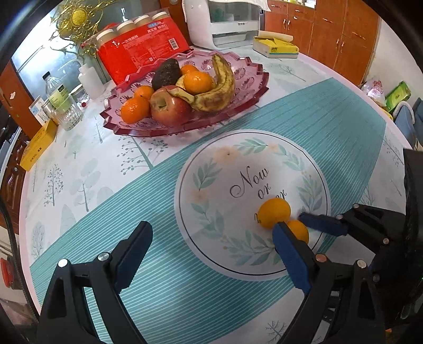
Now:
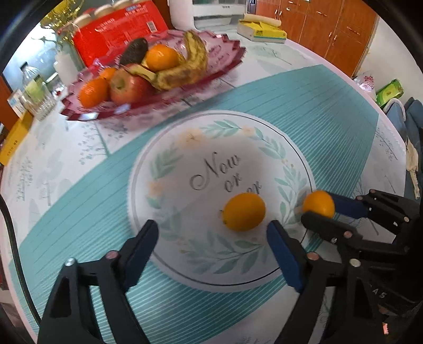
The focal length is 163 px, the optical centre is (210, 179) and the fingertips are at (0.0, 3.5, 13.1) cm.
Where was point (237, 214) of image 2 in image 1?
[270, 214]
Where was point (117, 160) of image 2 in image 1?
[161, 172]
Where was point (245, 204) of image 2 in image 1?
[274, 207]
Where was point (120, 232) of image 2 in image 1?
[167, 234]
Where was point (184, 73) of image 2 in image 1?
[218, 96]
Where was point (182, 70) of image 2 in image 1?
[215, 93]
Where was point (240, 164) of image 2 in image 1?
[269, 176]
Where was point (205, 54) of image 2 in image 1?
[233, 77]
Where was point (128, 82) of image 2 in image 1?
[170, 103]
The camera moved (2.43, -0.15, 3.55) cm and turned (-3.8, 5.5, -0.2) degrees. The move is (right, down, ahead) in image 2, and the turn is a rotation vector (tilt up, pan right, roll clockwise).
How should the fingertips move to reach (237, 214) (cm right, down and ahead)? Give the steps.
Same point in image 1: (270, 214)
Lens distortion: too large to triangulate
Depth by eye ~ 12.1 cm
Right of the camera = (x - centre x) * depth / focal length = (237 - 210) * 12.1 / 163 = 2.0 cm
Down from the camera = (y - centre y) * depth / focal length = (214 - 179) * 12.1 / 163 = 2.6 cm
Offset = (right, down, depth) - fingertips = (2.0, 2.6, 12.1) - (0.0, 3.5, 13.1) = (2.0, -0.9, -1.0) cm
Between the fingers? maybe
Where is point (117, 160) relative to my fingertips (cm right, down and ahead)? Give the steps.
Same point in image 1: (161, 172)
Lens distortion: too large to triangulate
Depth by eye ~ 17.2 cm
Right of the camera ~ -11.1 cm
Down from the camera ~ -2.3 cm
Offset = (right, down, depth) - fingertips = (-11.1, -2.3, 17.2) - (0.0, 3.5, 13.1) = (-11.1, -5.8, 4.1) cm
Between the fingers? no
